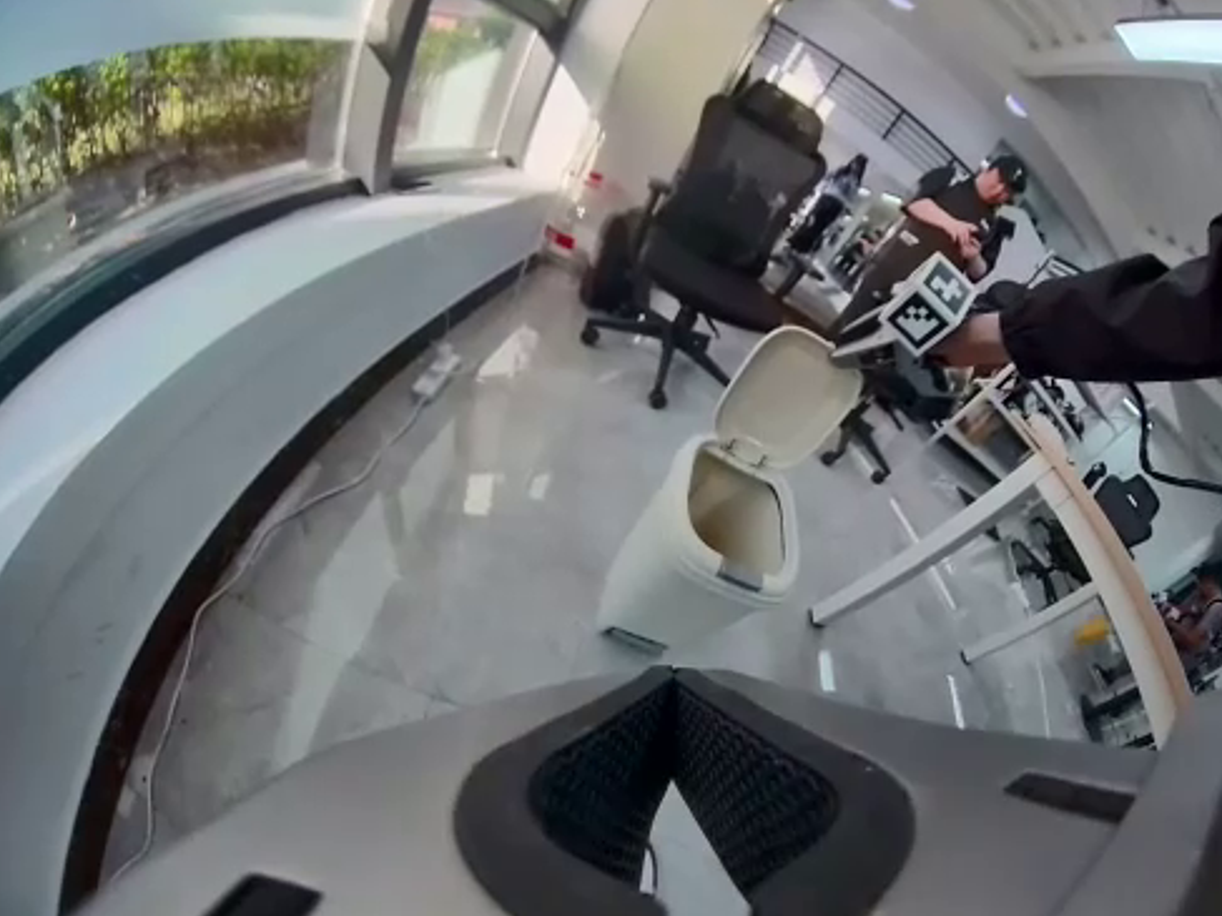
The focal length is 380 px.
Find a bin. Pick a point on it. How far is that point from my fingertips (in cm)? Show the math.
Where the fingertips would meet: at (691, 655), depth ≈ 11.0 cm
Bin: at (708, 553), depth ≈ 47.1 cm
Forward = object depth - fingertip depth = 47.1 - 11.0 = 36.1 cm
Right of the fingertips ≈ 4.7 cm
Down from the fingertips ≈ 3.6 cm
Distance = sqrt(forward^2 + right^2 + down^2) = sqrt(36.1^2 + 4.7^2 + 3.6^2) = 36.6 cm
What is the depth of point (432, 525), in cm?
70.1
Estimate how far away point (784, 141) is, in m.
1.050
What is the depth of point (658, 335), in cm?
141.0
